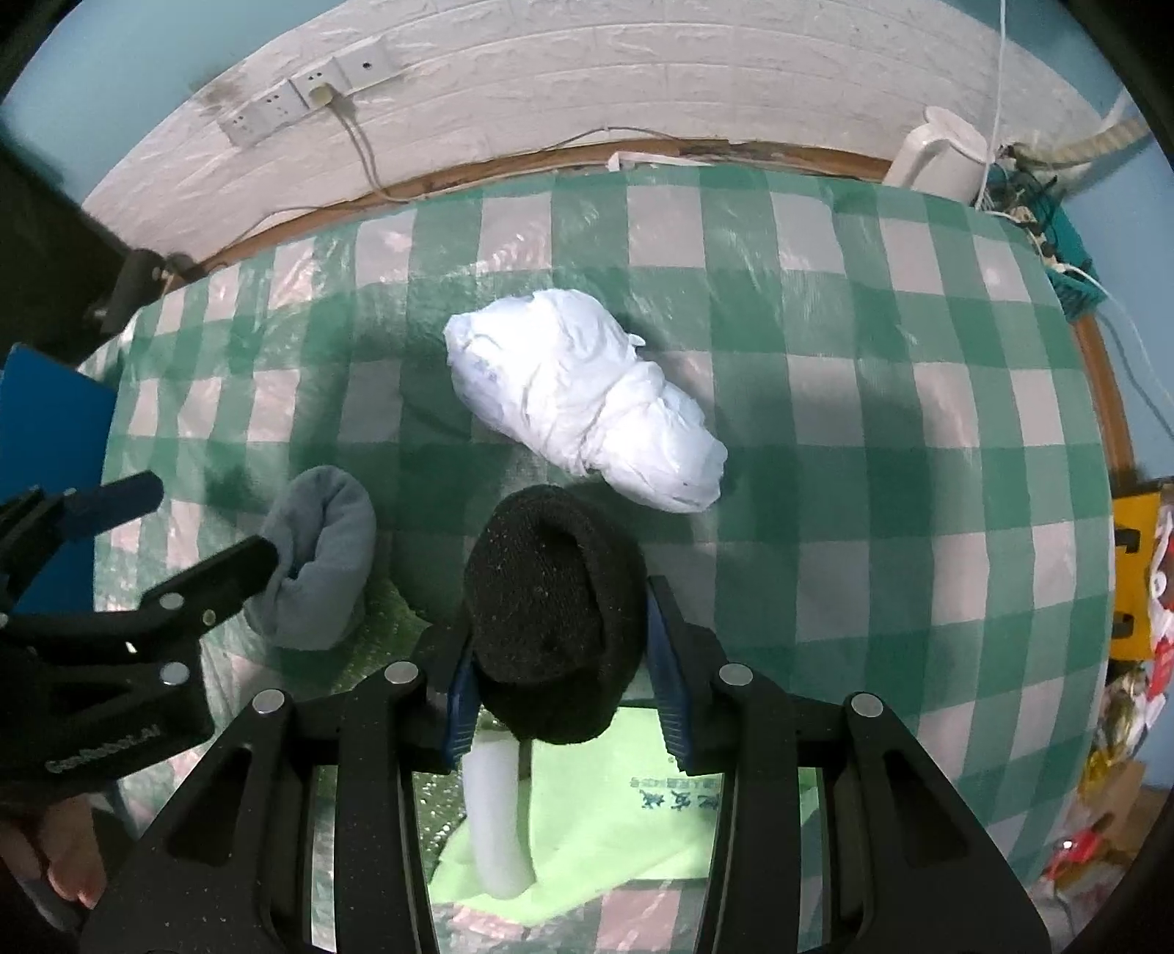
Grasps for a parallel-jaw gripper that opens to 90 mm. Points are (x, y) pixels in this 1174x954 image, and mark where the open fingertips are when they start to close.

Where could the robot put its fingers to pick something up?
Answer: [[544, 492], [646, 309]]

